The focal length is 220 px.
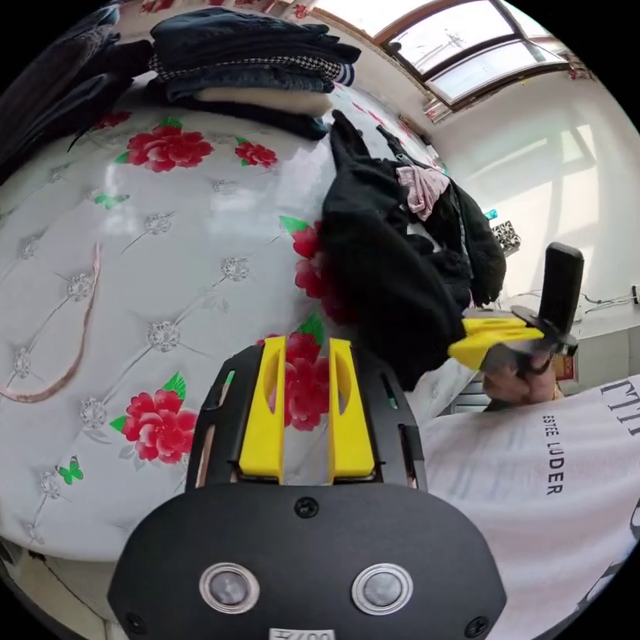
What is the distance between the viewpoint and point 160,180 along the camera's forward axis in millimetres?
273

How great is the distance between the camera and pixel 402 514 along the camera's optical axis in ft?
0.132

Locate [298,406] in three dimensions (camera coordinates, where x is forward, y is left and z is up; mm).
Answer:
(317, 33, -132)

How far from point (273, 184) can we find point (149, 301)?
0.339 metres

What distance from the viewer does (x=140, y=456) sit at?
0.177m

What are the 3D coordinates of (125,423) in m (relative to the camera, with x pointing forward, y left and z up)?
(0.180, 0.242, -0.122)

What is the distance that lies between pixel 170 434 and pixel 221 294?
20.5cm

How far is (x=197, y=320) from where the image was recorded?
0.268 m

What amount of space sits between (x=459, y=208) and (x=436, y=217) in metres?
0.243

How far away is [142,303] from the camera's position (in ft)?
0.752

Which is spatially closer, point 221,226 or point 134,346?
point 134,346

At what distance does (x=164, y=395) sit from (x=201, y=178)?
1.219 feet

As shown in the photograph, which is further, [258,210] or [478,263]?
[478,263]

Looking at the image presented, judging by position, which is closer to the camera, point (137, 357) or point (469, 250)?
point (137, 357)

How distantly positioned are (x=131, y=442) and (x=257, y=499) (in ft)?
0.904

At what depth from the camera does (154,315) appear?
0.236 meters

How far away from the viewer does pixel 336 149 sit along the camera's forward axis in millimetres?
586

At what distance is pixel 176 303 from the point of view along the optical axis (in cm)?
25.6

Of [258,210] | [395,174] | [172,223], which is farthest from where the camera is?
[395,174]

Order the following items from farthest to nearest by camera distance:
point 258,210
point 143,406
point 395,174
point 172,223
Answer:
1. point 395,174
2. point 258,210
3. point 172,223
4. point 143,406

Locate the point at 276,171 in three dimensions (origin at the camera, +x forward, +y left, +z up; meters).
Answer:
(0.424, 0.095, 0.337)

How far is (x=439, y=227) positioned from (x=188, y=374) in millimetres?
1021

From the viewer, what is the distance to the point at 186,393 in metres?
0.236
